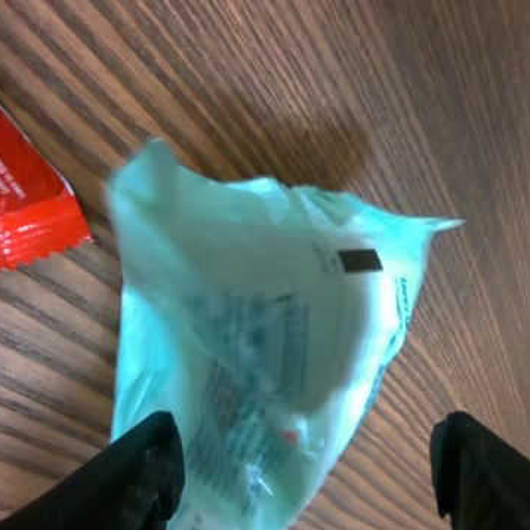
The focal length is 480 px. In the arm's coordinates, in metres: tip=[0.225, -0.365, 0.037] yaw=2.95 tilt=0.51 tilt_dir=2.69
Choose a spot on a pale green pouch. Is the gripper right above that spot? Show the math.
Pale green pouch: at (274, 268)
Where the gripper would land: (300, 423)
Error right in the picture: about 0.003 m
Error up in the picture: about 0.029 m
Picture right, in the arm's axes = (cos(yaw), sin(yaw)) = (cos(2.95), sin(2.95)) = (-0.982, 0.190)
Picture up, in the arm's axes = (-sin(yaw), cos(yaw)) = (-0.190, -0.982)
Move = error right * picture right + error up * picture up = 0.003 * (-0.982, 0.190) + 0.029 * (-0.190, -0.982) = (-0.008, -0.028) m
Goal = tip + move = (0.225, -0.365) + (-0.008, -0.028) = (0.217, -0.393) m
Length of the move = sqrt((-0.008)^2 + (-0.028)^2) = 0.029 m
Lined up (within 0.02 m)? 0.029 >= 0.02, so no
